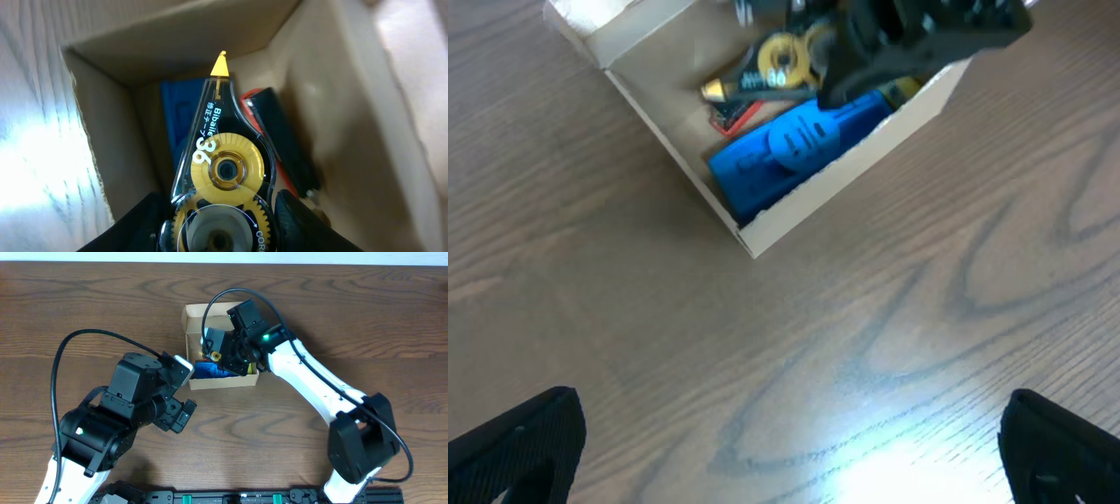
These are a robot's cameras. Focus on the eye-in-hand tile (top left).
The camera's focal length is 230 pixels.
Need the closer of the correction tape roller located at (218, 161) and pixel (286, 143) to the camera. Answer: The correction tape roller located at (218, 161)
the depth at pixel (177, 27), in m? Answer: About 0.121 metres
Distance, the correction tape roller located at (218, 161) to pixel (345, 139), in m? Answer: About 0.102 metres
